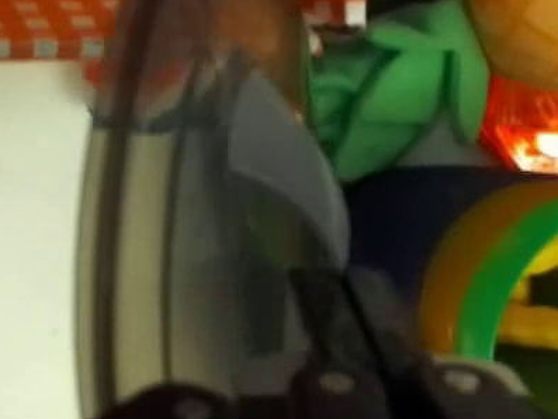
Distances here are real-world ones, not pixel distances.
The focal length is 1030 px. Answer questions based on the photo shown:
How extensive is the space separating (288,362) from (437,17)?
0.202m

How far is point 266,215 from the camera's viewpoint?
0.567 ft

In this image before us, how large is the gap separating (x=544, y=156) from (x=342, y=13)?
14.7 cm

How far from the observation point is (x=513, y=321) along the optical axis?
1.068 ft

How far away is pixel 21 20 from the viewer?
0.225m

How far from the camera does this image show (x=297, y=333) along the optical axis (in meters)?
0.154

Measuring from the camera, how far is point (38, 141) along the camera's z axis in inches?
12.76

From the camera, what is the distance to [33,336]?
338 mm

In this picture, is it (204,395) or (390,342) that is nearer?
(204,395)

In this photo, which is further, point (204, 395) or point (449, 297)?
point (449, 297)

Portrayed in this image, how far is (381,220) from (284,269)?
16.7 cm

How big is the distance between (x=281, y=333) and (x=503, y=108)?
0.220m

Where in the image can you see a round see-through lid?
(138, 260)

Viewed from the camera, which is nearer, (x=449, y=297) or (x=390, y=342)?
(x=390, y=342)

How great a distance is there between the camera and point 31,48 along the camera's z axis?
0.710 feet

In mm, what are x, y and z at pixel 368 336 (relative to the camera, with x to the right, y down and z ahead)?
(12, 18, 146)

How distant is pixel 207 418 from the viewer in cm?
11.9

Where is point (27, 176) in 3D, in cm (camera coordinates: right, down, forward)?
(-8.1, -1.1, 32.5)
